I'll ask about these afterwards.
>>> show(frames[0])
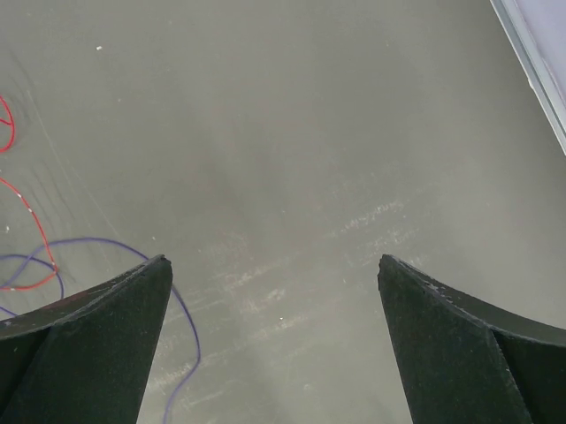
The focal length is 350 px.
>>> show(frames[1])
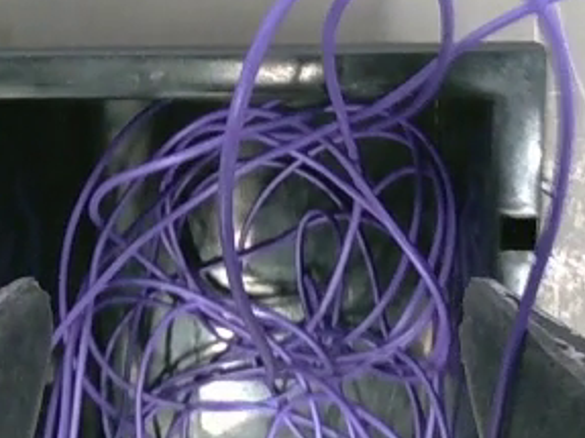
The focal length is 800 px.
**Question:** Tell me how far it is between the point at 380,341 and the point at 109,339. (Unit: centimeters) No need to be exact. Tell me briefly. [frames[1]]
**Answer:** Around 8 cm, point to point.

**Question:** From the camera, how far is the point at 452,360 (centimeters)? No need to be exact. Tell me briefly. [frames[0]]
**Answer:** The camera is 9 cm from the point at 452,360.

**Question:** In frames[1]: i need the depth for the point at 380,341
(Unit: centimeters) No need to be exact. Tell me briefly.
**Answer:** The depth is 23 cm.

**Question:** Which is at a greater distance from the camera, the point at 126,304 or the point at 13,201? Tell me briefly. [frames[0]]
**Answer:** The point at 13,201 lies farther out.

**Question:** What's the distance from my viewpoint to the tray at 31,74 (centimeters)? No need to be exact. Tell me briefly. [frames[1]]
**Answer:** Looks like 15 cm.

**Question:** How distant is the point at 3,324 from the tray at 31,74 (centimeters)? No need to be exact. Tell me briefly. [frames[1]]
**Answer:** About 5 cm.

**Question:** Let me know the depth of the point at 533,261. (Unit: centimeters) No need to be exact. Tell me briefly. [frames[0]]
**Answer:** I'd say 30 cm.

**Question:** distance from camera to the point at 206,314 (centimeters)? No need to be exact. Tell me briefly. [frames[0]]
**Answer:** Somewhere near 32 cm.

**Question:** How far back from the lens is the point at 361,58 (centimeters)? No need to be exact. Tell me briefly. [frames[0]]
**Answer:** The point at 361,58 sits about 30 cm away.

